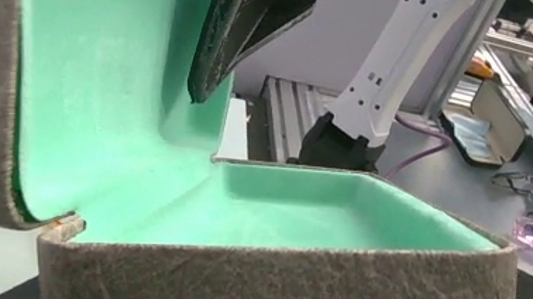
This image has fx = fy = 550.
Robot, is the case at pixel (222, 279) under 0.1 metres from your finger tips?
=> yes
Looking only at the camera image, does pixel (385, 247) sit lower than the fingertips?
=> yes
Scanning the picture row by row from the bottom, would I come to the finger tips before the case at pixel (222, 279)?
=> no
